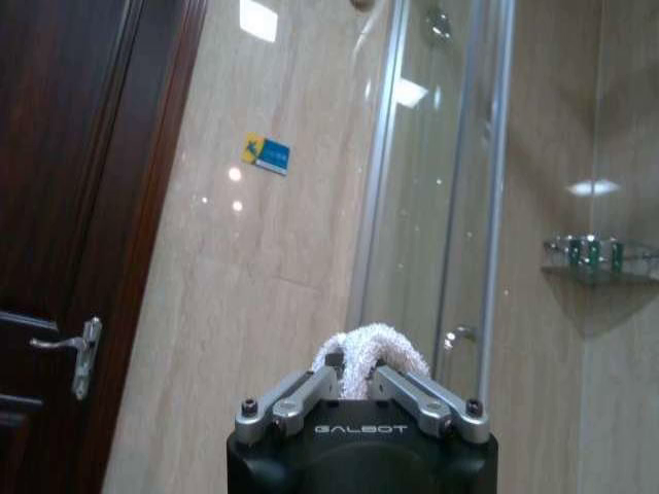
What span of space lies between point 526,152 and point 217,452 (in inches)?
45.01

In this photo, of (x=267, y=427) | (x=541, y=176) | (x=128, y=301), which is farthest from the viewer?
(x=541, y=176)

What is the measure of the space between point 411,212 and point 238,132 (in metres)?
0.491

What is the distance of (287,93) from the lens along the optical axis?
0.901 meters

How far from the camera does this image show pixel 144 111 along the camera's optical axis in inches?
35.03

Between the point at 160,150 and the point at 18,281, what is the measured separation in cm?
40.0

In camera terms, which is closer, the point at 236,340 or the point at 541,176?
the point at 236,340

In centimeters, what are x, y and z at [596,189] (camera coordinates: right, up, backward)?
(91.2, 16.7, -115.8)

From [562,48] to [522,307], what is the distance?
73.1 centimetres

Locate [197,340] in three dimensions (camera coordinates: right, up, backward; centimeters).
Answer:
(-32.0, -15.2, -78.3)

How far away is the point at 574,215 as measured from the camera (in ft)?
3.759

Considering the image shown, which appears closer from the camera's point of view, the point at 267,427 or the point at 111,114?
the point at 267,427

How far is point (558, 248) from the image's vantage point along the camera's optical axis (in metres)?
1.087

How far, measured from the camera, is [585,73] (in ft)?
4.005

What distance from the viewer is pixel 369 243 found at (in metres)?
0.891

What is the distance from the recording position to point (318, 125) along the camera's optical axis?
0.915 meters

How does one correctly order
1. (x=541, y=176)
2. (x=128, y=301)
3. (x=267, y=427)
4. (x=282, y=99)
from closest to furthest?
(x=267, y=427) < (x=128, y=301) < (x=282, y=99) < (x=541, y=176)

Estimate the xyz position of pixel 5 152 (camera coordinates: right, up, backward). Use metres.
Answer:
(-0.785, 0.181, -0.798)

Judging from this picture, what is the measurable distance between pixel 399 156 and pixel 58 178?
2.862 ft

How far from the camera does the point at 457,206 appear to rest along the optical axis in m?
0.573

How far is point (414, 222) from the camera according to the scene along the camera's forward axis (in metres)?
0.931

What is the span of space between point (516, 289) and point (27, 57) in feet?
4.703
